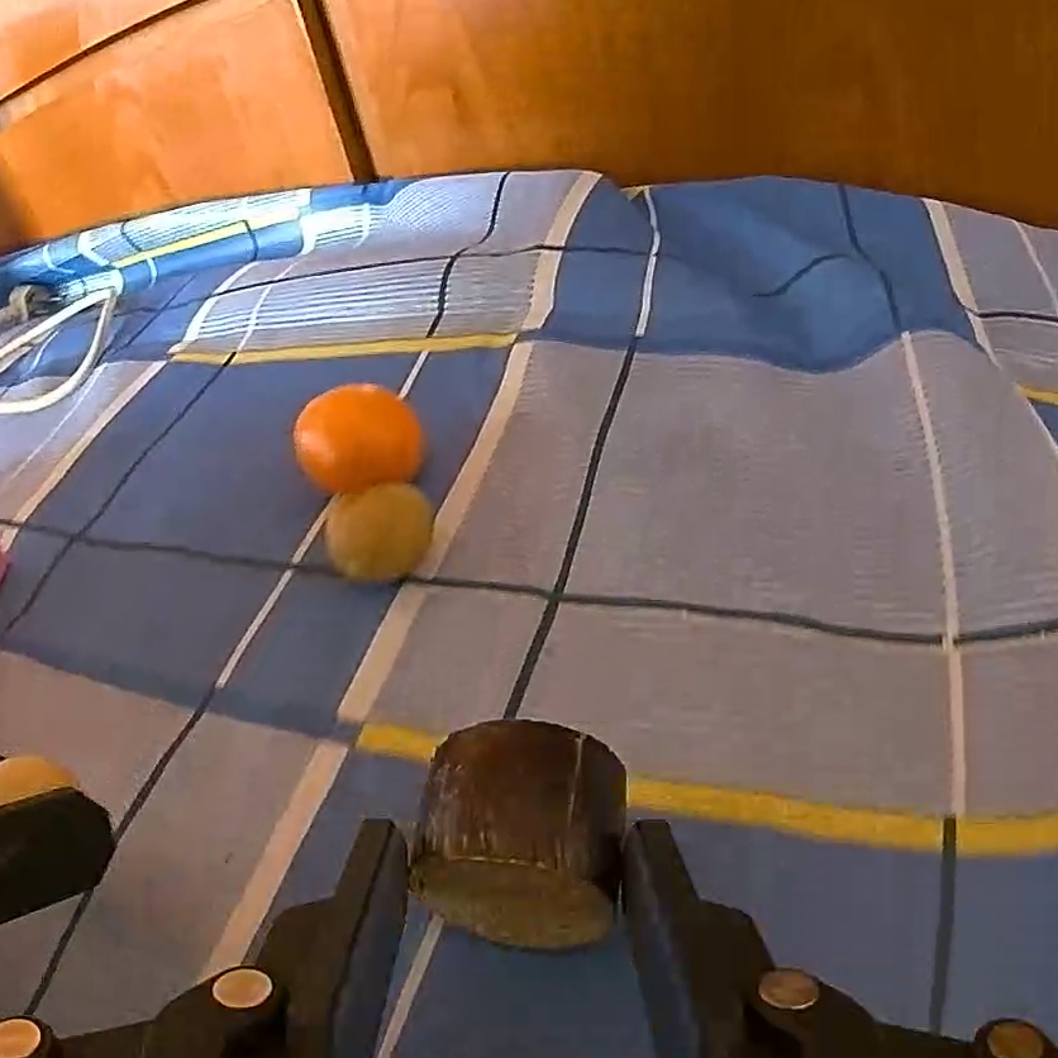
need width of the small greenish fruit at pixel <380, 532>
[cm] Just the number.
2.8
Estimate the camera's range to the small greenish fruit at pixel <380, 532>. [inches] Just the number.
7.4
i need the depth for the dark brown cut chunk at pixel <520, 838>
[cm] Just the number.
11.2
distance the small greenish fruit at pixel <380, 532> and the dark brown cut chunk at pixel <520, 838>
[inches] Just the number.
3.9
